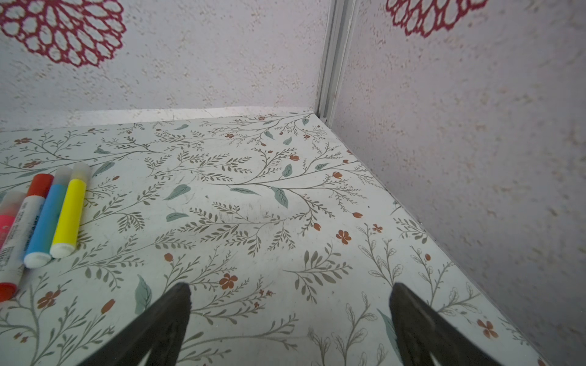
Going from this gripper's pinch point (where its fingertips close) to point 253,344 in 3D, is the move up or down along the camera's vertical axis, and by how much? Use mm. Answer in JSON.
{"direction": "down", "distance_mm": 67}

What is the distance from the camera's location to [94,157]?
0.293 m

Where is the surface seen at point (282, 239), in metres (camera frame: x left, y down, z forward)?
(0.009, 0.063, 0.222)

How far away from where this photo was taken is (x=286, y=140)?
37.3 centimetres

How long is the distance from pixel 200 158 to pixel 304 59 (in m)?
0.308

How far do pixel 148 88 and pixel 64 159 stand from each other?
18.0 cm

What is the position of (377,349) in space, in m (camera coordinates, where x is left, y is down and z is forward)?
(-0.067, 0.125, 0.158)

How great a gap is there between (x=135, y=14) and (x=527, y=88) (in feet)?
1.717

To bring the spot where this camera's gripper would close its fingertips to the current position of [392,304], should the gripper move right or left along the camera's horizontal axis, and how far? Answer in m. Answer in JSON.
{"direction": "right", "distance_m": 0.047}

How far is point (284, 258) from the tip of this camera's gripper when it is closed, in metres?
0.115

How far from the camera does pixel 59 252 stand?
0.185 m

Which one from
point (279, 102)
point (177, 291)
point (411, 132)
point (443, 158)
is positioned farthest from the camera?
point (279, 102)

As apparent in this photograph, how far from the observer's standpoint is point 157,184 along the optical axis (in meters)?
0.265

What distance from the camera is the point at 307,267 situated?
20.1 centimetres

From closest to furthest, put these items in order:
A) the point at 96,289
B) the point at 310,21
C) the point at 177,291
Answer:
the point at 177,291 < the point at 96,289 < the point at 310,21

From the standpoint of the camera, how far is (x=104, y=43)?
33.7 centimetres

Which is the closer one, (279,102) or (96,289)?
(96,289)

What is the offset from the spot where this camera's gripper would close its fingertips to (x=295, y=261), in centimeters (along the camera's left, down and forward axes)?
(-0.5, 2.8, 11.0)

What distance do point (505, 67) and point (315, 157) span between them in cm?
23.4

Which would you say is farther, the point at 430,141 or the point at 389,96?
the point at 389,96

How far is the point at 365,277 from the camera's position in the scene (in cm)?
19.9

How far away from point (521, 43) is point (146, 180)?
434 mm

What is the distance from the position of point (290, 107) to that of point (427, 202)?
0.341 metres

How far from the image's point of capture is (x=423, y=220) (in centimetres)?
31.3

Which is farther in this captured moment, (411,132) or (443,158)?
(411,132)

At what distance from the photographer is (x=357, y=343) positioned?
0.522 ft

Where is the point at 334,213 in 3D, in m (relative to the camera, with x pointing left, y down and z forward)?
(-0.055, 0.041, 0.257)
